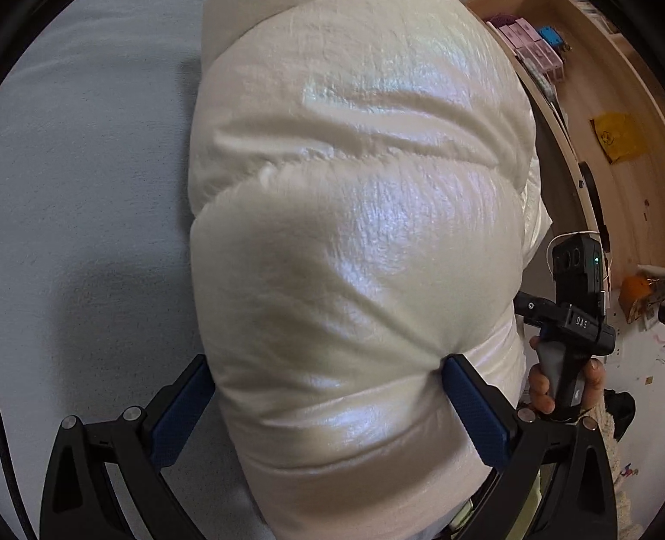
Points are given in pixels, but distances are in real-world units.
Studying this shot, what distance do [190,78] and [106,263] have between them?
4.75 inches

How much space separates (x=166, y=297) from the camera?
0.095 m

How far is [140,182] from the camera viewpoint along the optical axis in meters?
0.096

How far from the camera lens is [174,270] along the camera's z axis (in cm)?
10.0

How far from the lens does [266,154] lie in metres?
0.071

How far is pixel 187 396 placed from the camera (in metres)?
0.074

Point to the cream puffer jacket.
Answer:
(354, 257)

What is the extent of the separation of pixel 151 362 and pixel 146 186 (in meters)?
0.078

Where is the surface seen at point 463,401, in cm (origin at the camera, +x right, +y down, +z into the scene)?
(4.9, 4.8, 8.2)

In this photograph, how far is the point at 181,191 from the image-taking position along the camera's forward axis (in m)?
0.108

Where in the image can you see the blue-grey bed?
[82,170]

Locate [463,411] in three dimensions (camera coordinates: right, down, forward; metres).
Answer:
(0.049, 0.052, 0.081)

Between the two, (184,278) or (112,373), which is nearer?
(112,373)

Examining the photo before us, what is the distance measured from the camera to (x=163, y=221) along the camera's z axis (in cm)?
10.1

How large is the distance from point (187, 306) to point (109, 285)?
0.036 meters

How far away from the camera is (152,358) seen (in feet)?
0.279

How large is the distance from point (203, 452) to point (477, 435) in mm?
111

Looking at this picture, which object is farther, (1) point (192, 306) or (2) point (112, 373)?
(1) point (192, 306)
